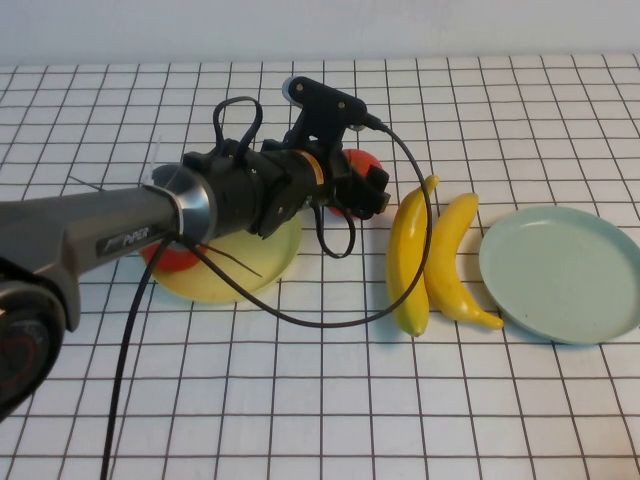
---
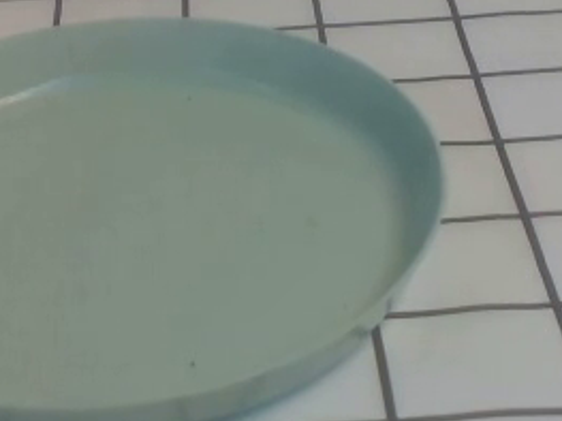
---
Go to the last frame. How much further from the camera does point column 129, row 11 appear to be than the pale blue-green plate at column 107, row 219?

10.7 centimeters.

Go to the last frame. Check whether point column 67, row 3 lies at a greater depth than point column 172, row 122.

Yes.

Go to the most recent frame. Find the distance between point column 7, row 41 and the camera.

42.5 centimeters.

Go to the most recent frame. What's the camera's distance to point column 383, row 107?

39.7 centimeters.

